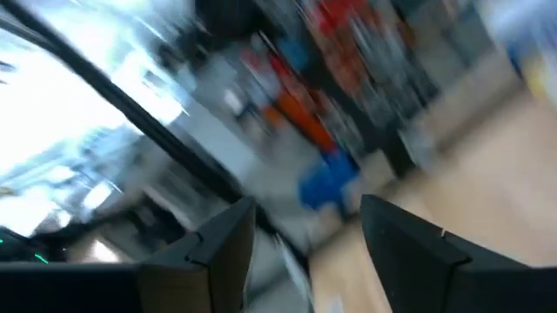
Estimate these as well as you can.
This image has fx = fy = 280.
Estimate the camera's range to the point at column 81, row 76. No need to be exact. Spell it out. Sixty-three centimetres
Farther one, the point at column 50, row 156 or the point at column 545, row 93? The point at column 50, row 156
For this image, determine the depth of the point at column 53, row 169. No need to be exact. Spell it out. Three hundred four centimetres
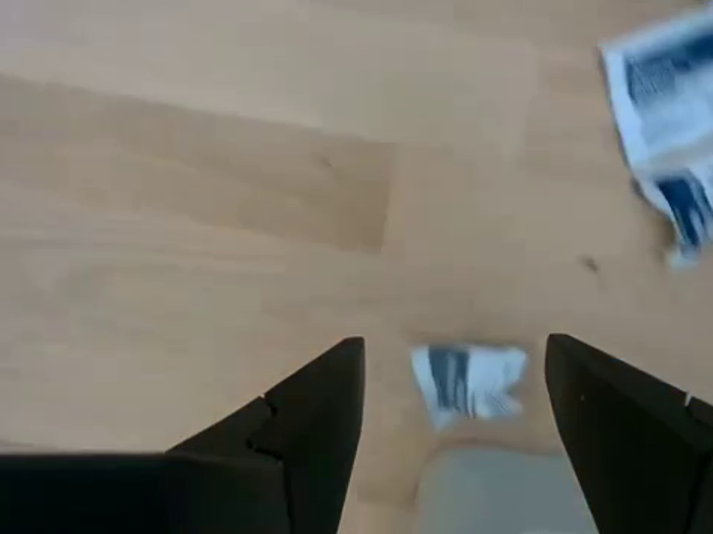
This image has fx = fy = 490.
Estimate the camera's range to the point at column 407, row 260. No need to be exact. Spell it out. Twenty-one centimetres
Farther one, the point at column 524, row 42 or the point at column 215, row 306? The point at column 215, row 306
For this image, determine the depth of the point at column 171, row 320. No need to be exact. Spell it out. Twenty-three centimetres
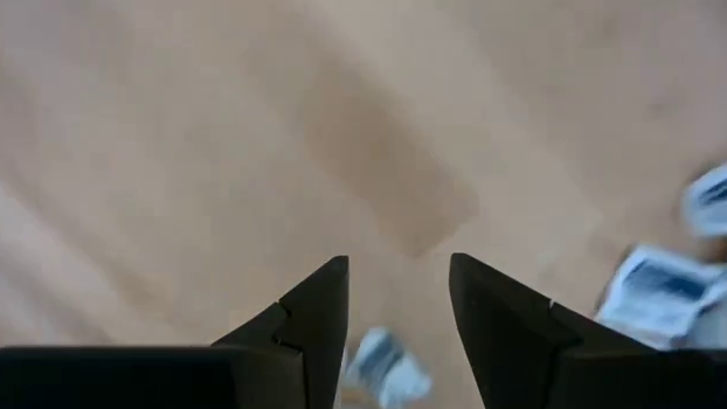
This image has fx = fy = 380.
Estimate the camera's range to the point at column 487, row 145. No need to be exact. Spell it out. Nineteen centimetres
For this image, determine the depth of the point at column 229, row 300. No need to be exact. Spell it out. Twenty-two centimetres
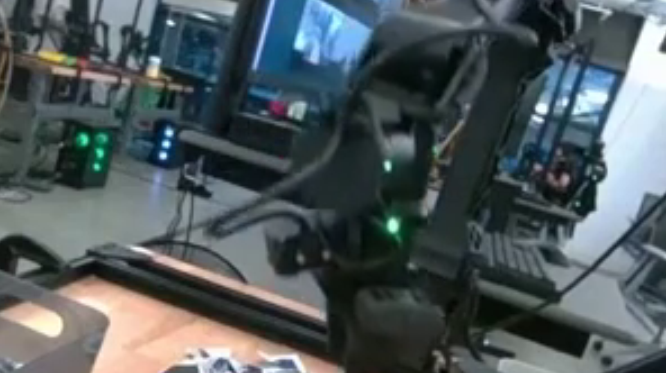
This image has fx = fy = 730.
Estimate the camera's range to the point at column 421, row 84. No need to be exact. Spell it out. Fifty-two centimetres
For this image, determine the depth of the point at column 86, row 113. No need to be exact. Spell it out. Five hundred eight centimetres
